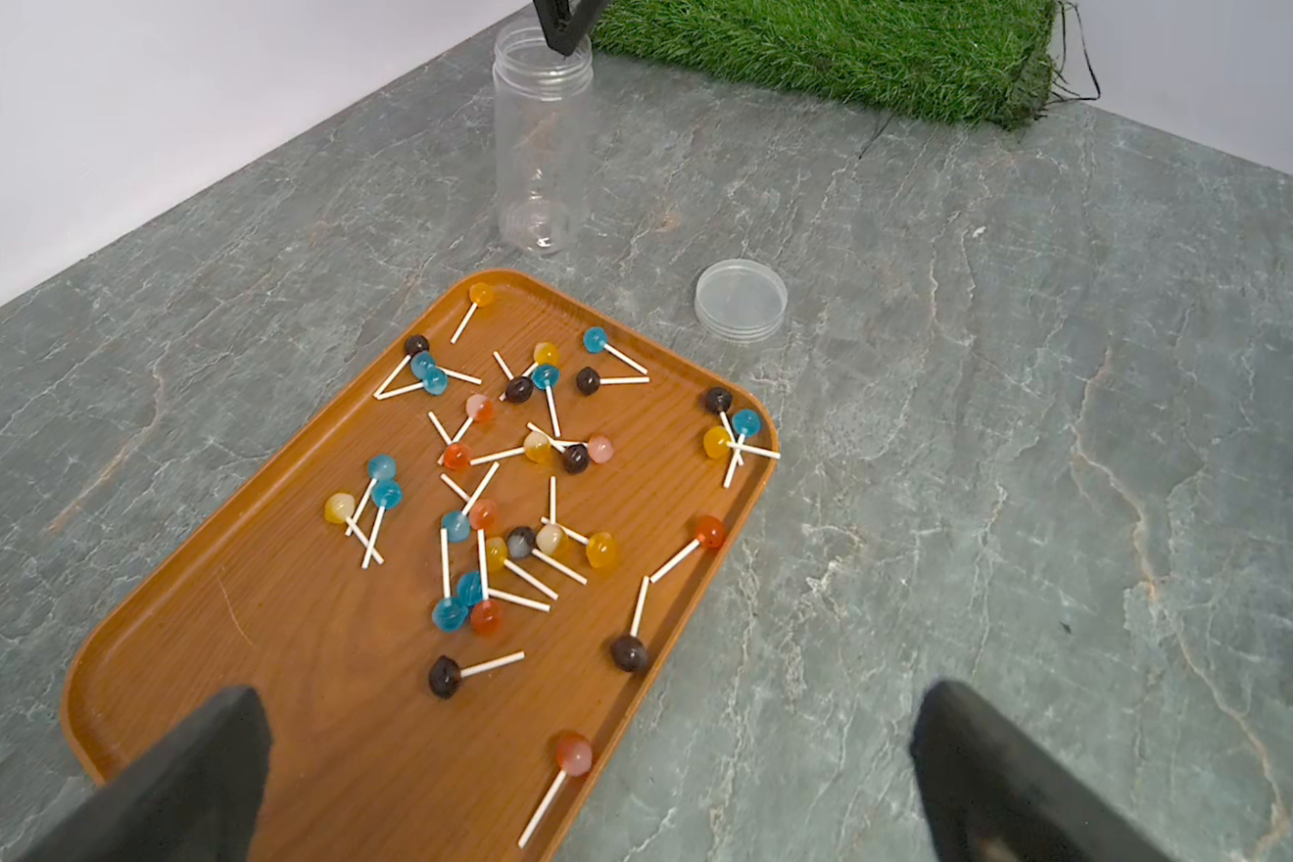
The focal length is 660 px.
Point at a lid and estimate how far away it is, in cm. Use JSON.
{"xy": [739, 287], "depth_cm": 41.8}
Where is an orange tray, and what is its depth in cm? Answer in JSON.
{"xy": [406, 785], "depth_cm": 26.8}
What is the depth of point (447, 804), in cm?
26.3
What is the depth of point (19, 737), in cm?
29.1
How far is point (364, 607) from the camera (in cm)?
31.2
